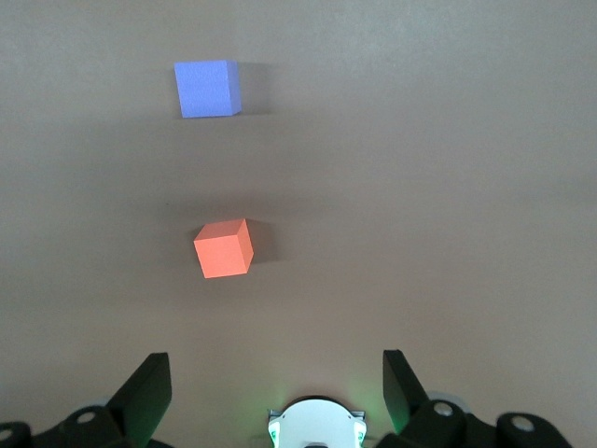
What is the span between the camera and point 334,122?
18.82 inches

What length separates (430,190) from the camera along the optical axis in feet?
1.67

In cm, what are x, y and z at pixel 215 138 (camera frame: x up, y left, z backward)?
(11.9, 11.7, -49.2)

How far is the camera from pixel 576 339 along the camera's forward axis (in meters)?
0.60

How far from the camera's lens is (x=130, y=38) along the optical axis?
0.45m

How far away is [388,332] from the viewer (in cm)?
61.1

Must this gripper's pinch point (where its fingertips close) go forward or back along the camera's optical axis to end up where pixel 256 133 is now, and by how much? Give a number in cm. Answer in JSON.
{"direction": "forward", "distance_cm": 32.4}

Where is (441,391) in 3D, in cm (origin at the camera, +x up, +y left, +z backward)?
(-30.6, -26.0, -66.0)

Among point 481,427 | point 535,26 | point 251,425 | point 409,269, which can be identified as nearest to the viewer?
point 481,427

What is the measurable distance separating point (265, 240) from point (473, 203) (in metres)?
0.31

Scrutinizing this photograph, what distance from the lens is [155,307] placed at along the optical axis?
23.97 inches

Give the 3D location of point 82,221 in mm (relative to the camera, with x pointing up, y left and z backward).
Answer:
(6, 335, -549)

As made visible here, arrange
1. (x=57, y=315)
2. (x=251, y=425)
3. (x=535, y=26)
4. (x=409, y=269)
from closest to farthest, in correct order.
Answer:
(x=535, y=26)
(x=409, y=269)
(x=57, y=315)
(x=251, y=425)

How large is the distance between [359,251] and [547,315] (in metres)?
0.33

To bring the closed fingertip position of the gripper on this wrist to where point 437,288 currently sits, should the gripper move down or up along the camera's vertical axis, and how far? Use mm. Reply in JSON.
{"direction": "down", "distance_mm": 41}

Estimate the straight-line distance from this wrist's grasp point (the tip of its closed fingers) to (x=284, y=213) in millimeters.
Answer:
377

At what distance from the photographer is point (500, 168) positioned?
493mm

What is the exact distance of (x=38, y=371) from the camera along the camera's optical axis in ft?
2.22

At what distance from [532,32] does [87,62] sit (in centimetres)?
55.1

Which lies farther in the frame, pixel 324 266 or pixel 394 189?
pixel 324 266

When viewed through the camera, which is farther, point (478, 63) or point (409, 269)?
point (409, 269)

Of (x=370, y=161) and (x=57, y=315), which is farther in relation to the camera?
(x=57, y=315)

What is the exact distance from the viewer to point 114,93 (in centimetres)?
47.3

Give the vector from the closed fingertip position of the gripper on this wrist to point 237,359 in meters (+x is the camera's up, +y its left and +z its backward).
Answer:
(-0.182, 0.103, -0.484)

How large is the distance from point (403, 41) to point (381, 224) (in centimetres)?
24.3

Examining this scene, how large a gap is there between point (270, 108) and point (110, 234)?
1.039ft

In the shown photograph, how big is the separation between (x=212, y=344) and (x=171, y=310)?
96 millimetres
